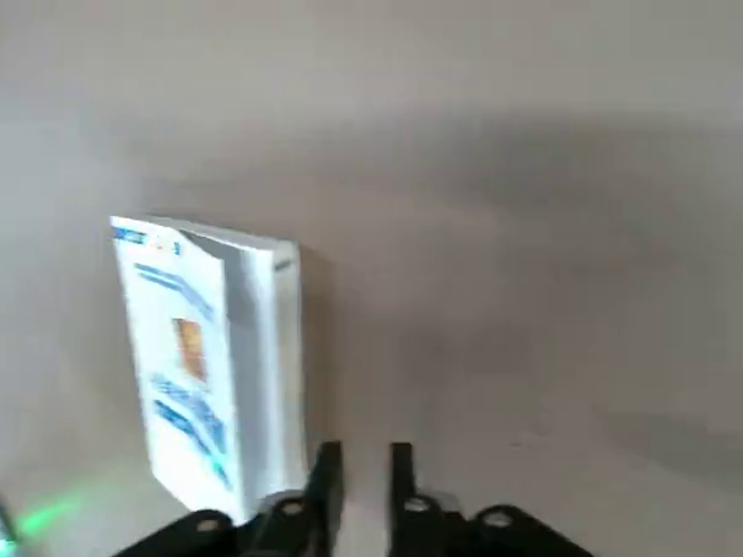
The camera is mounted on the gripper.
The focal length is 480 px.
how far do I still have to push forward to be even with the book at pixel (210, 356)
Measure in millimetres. About 145 millimetres along the axis.
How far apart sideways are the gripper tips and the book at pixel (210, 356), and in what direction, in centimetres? It's 10.9 centimetres left.
